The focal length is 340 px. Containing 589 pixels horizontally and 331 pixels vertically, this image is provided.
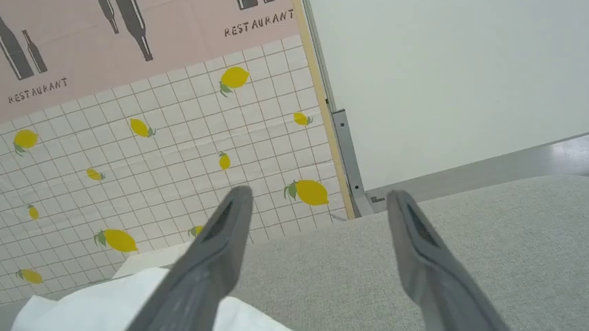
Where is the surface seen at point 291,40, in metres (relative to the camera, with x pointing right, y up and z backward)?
(-0.005, 0.304, -0.824)

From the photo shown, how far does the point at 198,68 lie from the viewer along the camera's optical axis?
0.85 m

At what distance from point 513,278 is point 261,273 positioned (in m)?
0.25

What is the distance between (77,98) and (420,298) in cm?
101.7

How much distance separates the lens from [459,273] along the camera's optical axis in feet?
0.24

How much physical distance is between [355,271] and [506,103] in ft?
3.07

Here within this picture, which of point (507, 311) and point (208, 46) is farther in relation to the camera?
point (208, 46)

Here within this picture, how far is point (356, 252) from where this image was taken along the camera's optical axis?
0.37 meters

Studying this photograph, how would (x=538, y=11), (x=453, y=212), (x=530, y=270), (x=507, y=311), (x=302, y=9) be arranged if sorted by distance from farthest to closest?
(x=538, y=11) → (x=302, y=9) → (x=453, y=212) → (x=530, y=270) → (x=507, y=311)

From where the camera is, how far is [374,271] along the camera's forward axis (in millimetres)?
333

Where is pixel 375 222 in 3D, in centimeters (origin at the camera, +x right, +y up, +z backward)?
(10.3, -7.2, -42.4)

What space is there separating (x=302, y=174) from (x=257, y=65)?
31.1 cm

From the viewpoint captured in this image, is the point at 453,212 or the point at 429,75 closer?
the point at 453,212

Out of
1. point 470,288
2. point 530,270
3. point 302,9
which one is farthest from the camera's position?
point 302,9

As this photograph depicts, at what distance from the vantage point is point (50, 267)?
1073 millimetres

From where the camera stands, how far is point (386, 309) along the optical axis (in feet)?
0.92

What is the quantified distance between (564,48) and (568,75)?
0.09 metres

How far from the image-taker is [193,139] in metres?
0.91

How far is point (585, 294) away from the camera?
0.826ft

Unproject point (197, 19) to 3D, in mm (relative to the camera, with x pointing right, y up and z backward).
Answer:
(-231, 351, -816)

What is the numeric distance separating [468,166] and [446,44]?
0.40m

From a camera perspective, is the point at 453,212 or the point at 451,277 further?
the point at 453,212

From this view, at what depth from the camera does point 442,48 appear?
0.96 metres
